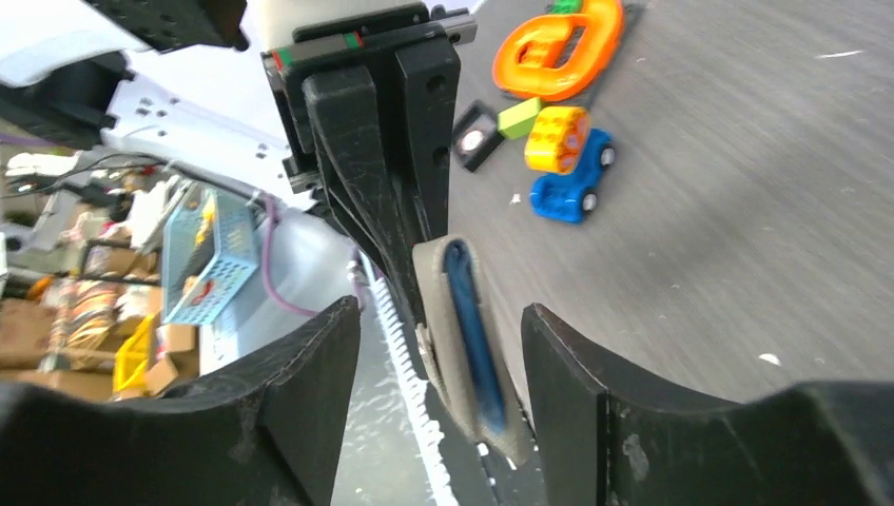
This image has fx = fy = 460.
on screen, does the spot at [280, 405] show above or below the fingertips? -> below
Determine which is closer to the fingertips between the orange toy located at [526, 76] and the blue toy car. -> blue toy car
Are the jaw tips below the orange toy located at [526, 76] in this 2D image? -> yes
